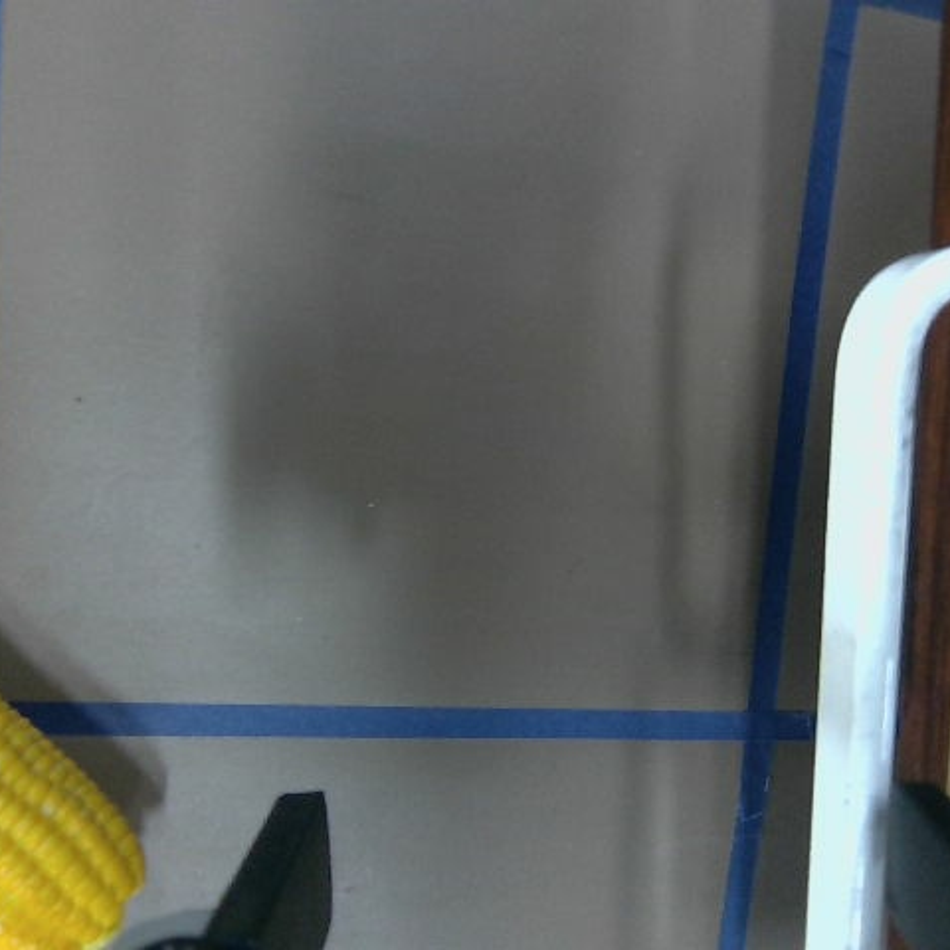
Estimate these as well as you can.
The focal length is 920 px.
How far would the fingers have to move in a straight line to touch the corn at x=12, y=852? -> 152 mm
